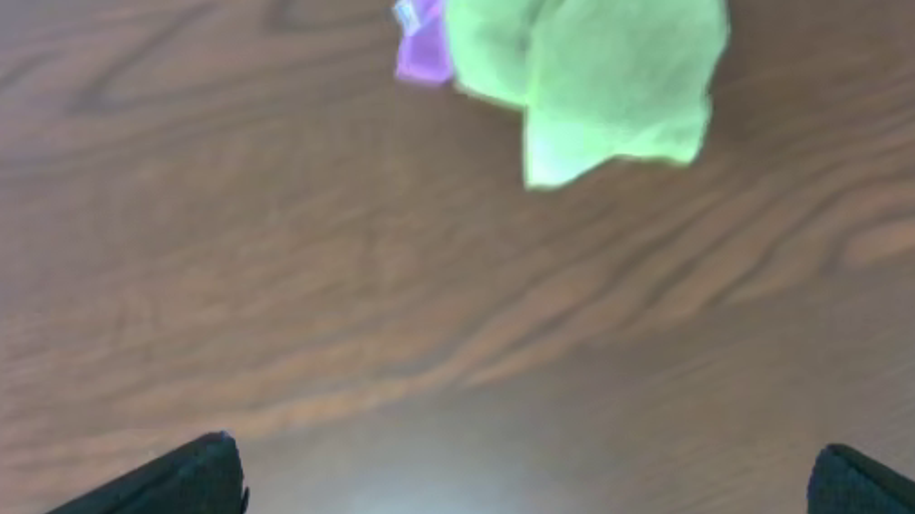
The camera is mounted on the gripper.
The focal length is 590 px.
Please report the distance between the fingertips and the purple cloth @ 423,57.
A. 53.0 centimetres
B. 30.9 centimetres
B. 30.9 centimetres
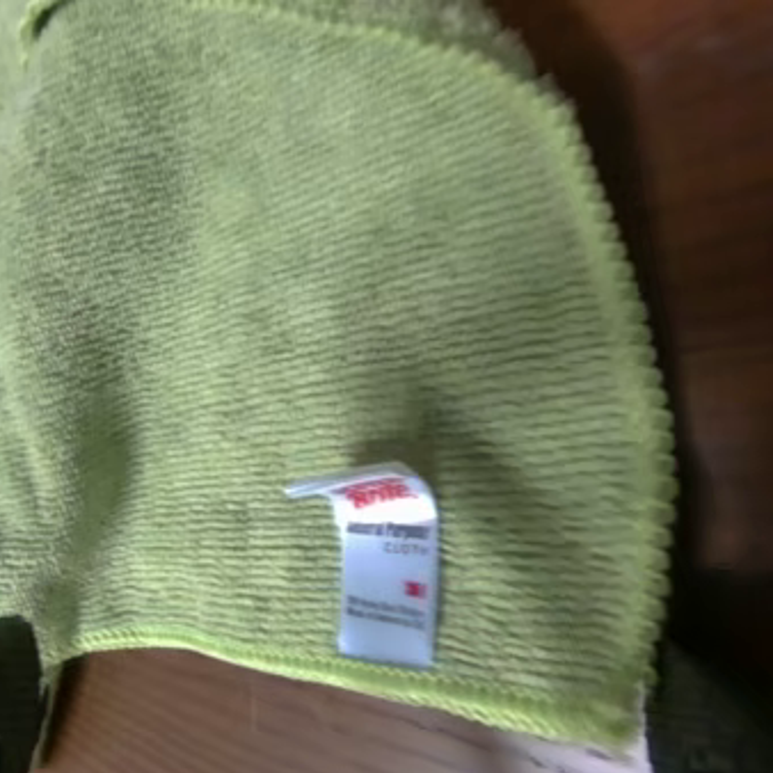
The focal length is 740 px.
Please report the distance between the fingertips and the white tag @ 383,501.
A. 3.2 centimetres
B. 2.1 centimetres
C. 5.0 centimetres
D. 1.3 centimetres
A. 3.2 centimetres
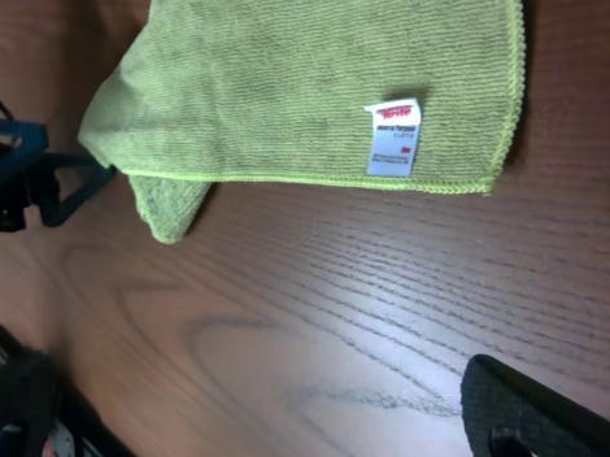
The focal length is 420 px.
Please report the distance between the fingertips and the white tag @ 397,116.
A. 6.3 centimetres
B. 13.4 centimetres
B. 13.4 centimetres
